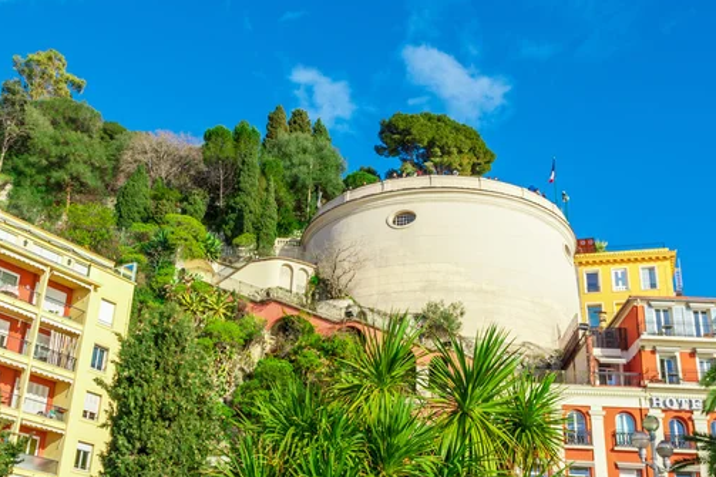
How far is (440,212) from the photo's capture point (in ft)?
174

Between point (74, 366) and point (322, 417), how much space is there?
19.7 m

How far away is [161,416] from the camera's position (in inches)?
717

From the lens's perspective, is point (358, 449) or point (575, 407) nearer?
point (358, 449)

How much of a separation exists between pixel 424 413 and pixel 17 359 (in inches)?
653

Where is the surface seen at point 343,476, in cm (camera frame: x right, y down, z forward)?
(-25, 412, 1702)

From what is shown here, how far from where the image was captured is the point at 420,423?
18809mm

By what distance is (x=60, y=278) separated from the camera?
3641 centimetres

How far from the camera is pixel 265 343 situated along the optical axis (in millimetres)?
40959

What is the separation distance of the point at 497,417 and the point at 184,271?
26934mm

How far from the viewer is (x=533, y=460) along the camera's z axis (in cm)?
1965

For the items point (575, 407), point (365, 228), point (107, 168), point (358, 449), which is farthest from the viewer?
point (107, 168)

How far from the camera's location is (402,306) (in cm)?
5060

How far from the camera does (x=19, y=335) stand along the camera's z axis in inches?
1365

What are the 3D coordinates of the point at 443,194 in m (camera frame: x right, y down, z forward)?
(4.65, -2.40, 53.52)

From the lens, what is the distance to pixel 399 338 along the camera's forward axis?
20.2 m

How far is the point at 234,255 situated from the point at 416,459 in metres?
39.6

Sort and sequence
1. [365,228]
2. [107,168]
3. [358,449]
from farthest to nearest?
[107,168] → [365,228] → [358,449]

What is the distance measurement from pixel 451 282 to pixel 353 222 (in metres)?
7.15

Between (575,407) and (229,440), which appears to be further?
(575,407)

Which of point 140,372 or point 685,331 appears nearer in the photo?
point 140,372

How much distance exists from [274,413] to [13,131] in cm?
4747

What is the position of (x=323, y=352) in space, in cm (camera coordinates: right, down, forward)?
(-136, 454, 3913)
